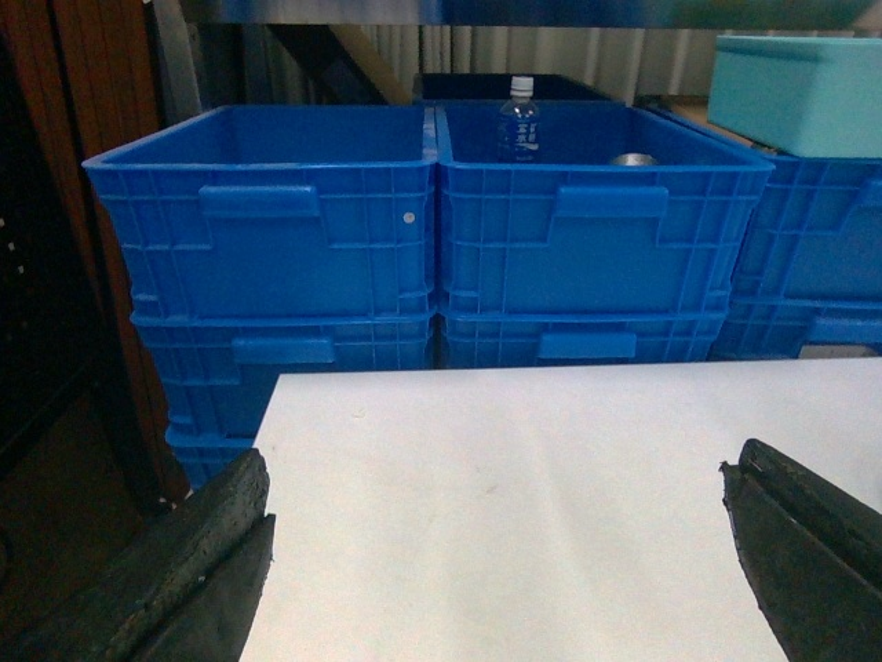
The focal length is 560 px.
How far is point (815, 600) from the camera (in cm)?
7.8
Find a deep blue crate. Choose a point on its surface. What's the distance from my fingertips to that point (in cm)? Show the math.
Where the fingertips would meet: at (502, 470), depth ≈ 10.0 cm
Deep blue crate: at (250, 210), depth ≈ 49.3 cm
Ahead = object depth - fingertip depth = 49.3 - 10.0 = 39.3 cm
Right of the fingertips ≈ -18.9 cm
Down from the fingertips ≈ -14.1 cm
Straight-line distance = sqrt(ahead^2 + right^2 + down^2) = sqrt(39.3^2 + (-18.9)^2 + (-14.1)^2) = 45.8 cm
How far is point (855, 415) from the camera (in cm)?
53.1
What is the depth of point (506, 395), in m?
0.55
